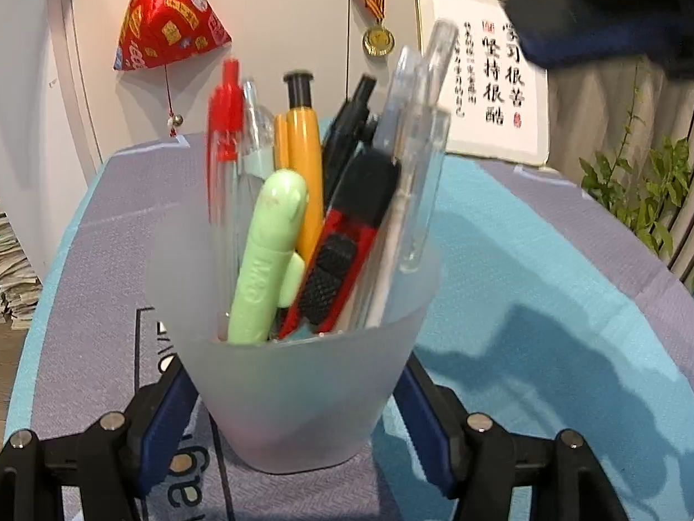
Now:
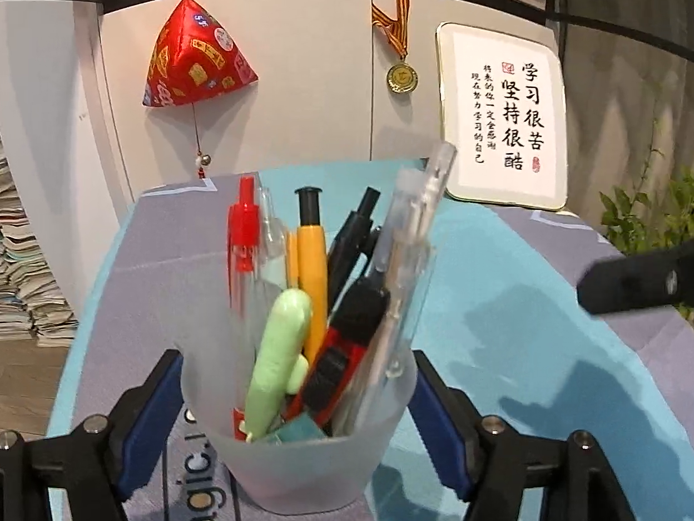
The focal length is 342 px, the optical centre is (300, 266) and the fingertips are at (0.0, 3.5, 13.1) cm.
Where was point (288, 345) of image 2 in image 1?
[281, 235]
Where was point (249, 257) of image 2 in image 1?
[232, 145]
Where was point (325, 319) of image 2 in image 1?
[321, 212]
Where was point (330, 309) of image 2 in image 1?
[327, 200]
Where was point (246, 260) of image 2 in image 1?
[229, 148]
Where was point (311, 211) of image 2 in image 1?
[303, 97]
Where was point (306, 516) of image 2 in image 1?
[304, 474]
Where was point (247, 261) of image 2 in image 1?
[229, 149]
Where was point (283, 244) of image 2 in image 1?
[270, 133]
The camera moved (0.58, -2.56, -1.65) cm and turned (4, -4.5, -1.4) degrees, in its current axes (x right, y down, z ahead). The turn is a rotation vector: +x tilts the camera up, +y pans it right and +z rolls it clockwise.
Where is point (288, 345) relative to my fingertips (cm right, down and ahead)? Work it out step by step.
Match in image 1: (281, 235)
Lens distortion: small
With the camera's turn undone = (281, 235) rotated by (-4, 4.5, 1.4) degrees = (308, 259)
Parallax in y = 259 - 345 = -86 px
Pixels from centre = 259 - 266 = -7 px
Depth = (focal length * move down - pixels from centre * move ahead) / parallax = (342 * (-2.56) - (-7) * (-1.65)) / (-86) = (-875.52 - 11.55) / (-86) = -887.07 / (-86) = 10.3 cm
Right of the camera = (x - centre x) * depth / focal length = (288 - 300) * 10.3 / 342 = -0.4 cm
Down from the camera = (y - centre y) * depth / focal length = (345 - 266) * 10.3 / 342 = 2.4 cm
Offset = (right, down, depth) - fingertips = (-0.4, 2.4, 10.3) - (0.0, 3.5, 13.1) = (-0.4, -1.1, -2.8) cm
Between the fingers? maybe
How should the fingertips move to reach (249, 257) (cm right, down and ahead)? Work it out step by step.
Match in image 1: (232, 145)
Lens distortion: small
With the camera's turn undone = (232, 145) rotated by (-4, 4.5, 1.4) degrees = (263, 171)
Parallax in y = 171 - 257 = -86 px
Pixels from centre = 171 - 266 = -95 px
Depth = (focal length * move down - pixels from centre * move ahead) / parallax = (342 * (-2.56) - (-95) * (-1.65)) / (-86) = (-875.52 - 156.75) / (-86) = -1032.27 / (-86) = 12.0 cm
Right of the camera = (x - centre x) * depth / focal length = (249 - 300) * 12.0 / 342 = -1.8 cm
Down from the camera = (y - centre y) * depth / focal length = (257 - 266) * 12.0 / 342 = -0.3 cm
Offset = (right, down, depth) - fingertips = (-1.8, -0.3, 12.0) - (0.0, 3.5, 13.1) = (-1.8, -3.8, -1.1) cm
Between the fingers? no
